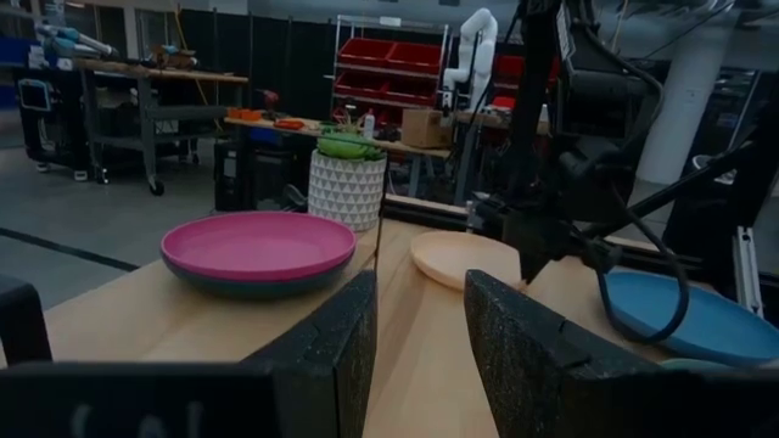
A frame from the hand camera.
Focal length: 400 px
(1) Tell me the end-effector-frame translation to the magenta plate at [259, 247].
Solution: left: 0.169 m, down: 0.132 m, forward: 0.333 m
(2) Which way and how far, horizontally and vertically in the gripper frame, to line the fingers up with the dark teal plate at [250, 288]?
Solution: left: 0.140 m, down: 0.123 m
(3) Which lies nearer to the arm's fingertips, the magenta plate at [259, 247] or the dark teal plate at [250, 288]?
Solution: dark teal plate
